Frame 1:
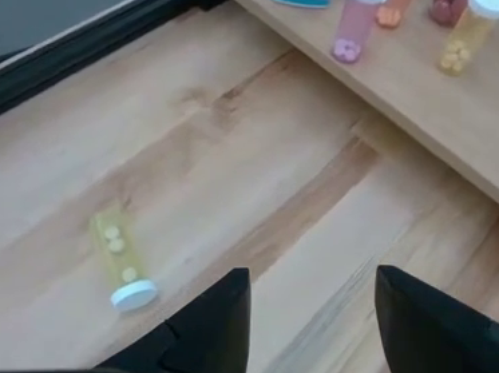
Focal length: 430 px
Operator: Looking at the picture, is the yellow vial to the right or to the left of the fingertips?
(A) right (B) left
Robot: (A)
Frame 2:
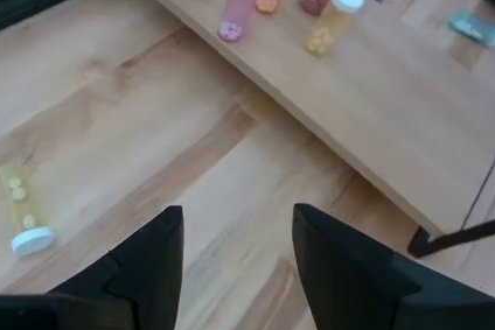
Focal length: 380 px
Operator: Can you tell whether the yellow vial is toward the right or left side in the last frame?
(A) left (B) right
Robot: (B)
